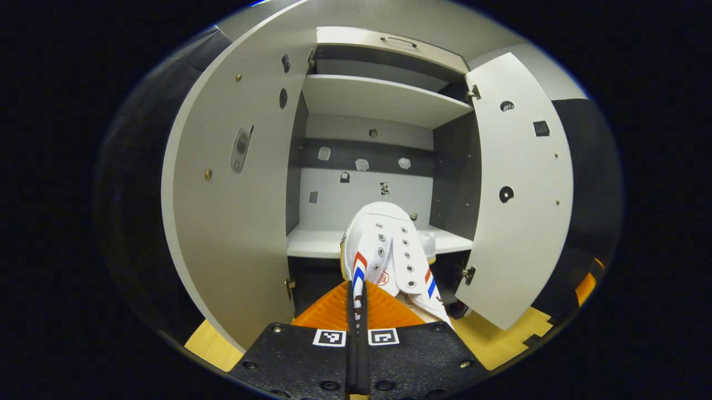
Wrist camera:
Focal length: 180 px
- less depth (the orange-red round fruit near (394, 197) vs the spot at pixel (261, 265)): No orange-red round fruit in view
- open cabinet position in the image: (379, 100)
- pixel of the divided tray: Divided tray not found
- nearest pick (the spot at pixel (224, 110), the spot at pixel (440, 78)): The spot at pixel (224, 110)
